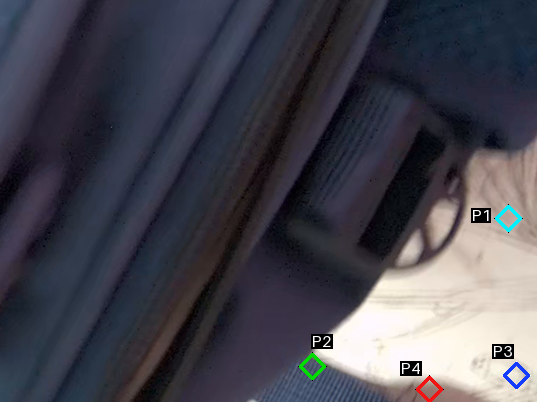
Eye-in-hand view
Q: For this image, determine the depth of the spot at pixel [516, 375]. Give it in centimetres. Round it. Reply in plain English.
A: From the viewpoint of this photo, the spot at pixel [516, 375] is 20 cm away.
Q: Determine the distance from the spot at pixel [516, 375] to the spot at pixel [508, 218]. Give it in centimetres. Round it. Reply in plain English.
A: distance from the spot at pixel [516, 375] to the spot at pixel [508, 218] is roughly 5 cm
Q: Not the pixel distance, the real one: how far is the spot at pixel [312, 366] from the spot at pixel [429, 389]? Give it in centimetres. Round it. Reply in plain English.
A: The actual distance between the spot at pixel [312, 366] and the spot at pixel [429, 389] is close to 4 cm.
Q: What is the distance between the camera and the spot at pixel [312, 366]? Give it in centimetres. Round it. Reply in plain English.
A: The distance from the camera to the spot at pixel [312, 366] comes out to 19 cm.
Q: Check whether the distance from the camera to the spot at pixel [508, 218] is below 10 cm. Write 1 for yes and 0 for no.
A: 0
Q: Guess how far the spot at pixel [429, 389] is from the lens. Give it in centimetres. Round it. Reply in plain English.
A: The depth of the spot at pixel [429, 389] is 20 cm.
